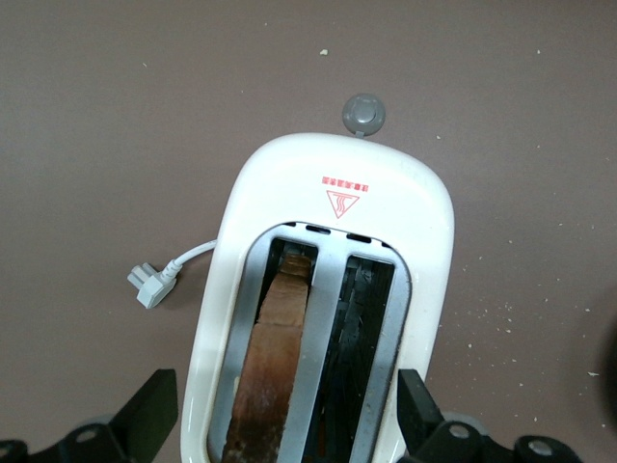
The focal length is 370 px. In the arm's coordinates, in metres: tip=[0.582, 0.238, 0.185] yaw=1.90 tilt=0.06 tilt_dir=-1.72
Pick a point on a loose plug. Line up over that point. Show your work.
Loose plug: pixel (148, 284)
Spot straight below the gripper: (288, 377)
Offset right in the picture: about -0.147 m
Offset up in the picture: about 0.011 m
Picture right, in the arm's axes = (cos(yaw), sin(yaw)) = (cos(1.90), sin(1.90)) = (-0.323, 0.946)
Picture up, in the arm's axes = (-sin(yaw), cos(yaw)) = (-0.946, -0.323)
Move = offset right * picture right + offset up * picture up = -0.147 * (-0.323, 0.946) + 0.011 * (-0.946, -0.323) = (0.037, -0.143) m
New position = tip + move = (0.582, 0.238) + (0.037, -0.143) = (0.619, 0.095) m
Length of the move = sqrt(0.037^2 + (-0.143)^2) = 0.148 m
Lined up before moving (within 0.02 m)? 0.148 >= 0.02, so no
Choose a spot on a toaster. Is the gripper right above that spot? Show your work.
Toaster: pixel (415, 208)
Spot straight below the gripper: (288, 377)
Offset right in the picture: about 0.064 m
Offset up in the picture: about 0.073 m
Picture right, in the arm's axes = (cos(yaw), sin(yaw)) = (cos(1.90), sin(1.90)) = (-0.323, 0.946)
Picture up, in the arm's axes = (-sin(yaw), cos(yaw)) = (-0.946, -0.323)
Move = offset right * picture right + offset up * picture up = 0.064 * (-0.323, 0.946) + 0.073 * (-0.946, -0.323) = (-0.090, 0.037) m
New position = tip + move = (0.582, 0.238) + (-0.090, 0.037) = (0.492, 0.275) m
Length of the move = sqrt((-0.090)^2 + 0.037^2) = 0.097 m
Lined up (within 0.02 m)? 0.097 >= 0.02, so no
